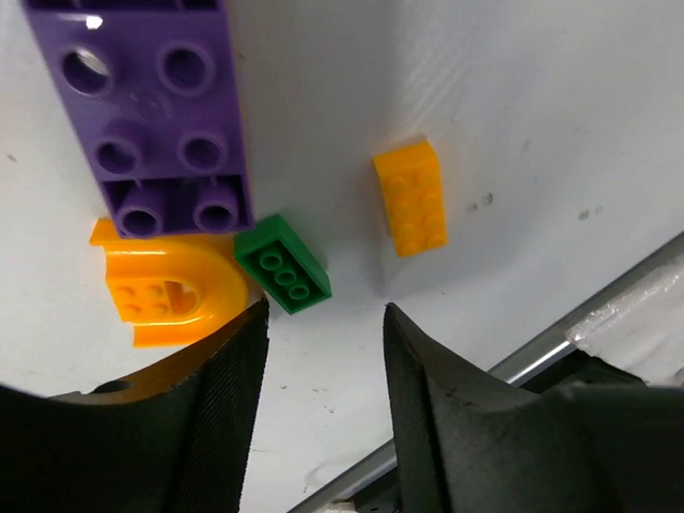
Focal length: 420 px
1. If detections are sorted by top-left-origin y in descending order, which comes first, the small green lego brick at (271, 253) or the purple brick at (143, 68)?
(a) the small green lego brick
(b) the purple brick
a
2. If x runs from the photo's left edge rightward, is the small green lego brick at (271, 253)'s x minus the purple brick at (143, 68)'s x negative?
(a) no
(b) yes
a
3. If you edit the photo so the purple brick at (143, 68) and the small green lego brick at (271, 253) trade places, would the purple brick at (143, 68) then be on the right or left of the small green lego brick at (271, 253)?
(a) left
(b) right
b
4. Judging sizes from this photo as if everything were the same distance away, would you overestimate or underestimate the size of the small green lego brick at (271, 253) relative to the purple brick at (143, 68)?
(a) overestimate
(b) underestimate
b
